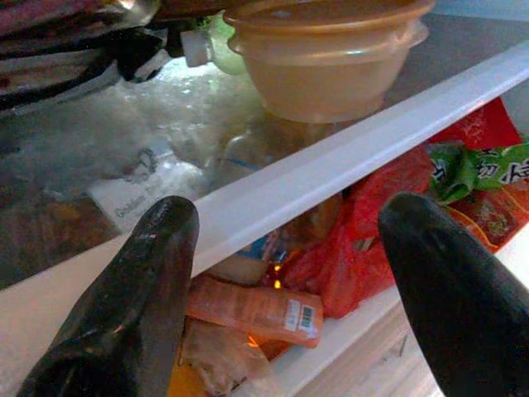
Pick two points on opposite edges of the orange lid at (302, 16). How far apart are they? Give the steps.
Real span ≈ 11.9 cm
Opposite edges: (224, 16), (418, 16)
Span in pixels = 418 - 224 = 194 px
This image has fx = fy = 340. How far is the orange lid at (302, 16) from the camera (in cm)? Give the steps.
Depth = focal length * real span / span in pixels = 340 * 11.9 / 194 = 20.9 cm
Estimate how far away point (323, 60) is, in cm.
19.2
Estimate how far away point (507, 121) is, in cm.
36.6
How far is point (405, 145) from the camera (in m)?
0.211
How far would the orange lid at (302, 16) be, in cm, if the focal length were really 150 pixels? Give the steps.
Depth = focal length * real span / span in pixels = 150 * 11.9 / 194 = 9.2 cm
